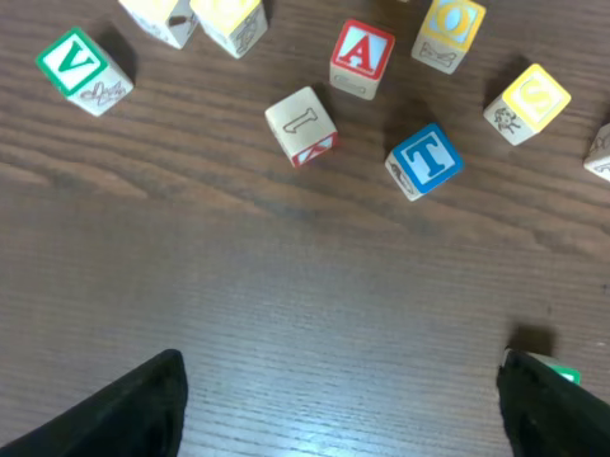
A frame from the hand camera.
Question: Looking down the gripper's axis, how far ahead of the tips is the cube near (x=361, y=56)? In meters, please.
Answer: 0.177 meters in the pointing direction.

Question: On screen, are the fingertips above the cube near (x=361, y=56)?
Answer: No.

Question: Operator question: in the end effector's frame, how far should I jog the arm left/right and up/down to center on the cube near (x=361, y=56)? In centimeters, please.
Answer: Move the gripper 1.3 centimeters right and 5.7 centimeters up.

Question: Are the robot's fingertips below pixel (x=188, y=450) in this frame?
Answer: No.

